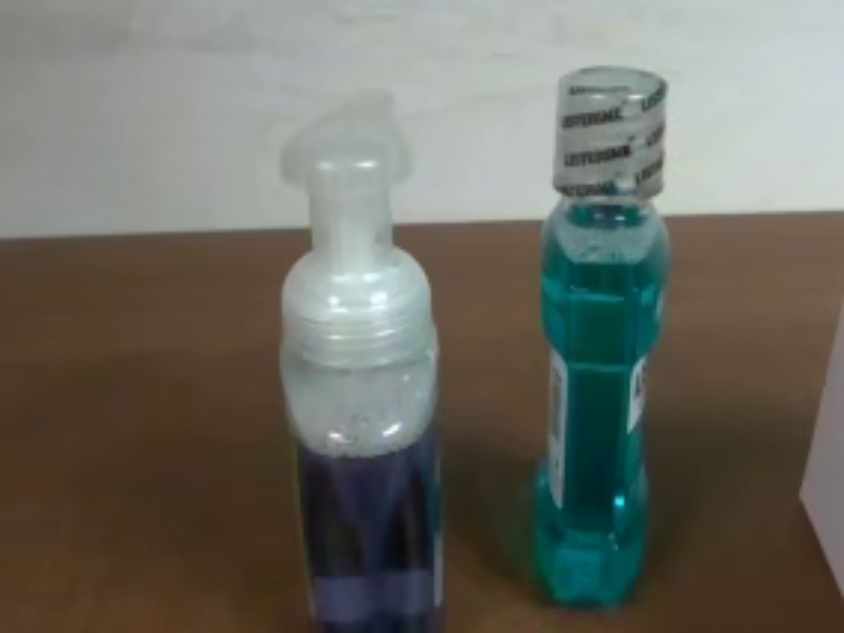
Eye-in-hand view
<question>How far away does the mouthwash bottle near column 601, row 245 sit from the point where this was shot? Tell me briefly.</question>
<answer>Close to 0.275 meters.</answer>
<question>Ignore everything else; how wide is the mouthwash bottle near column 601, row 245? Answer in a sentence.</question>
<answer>I'd put it at 0.033 meters.</answer>
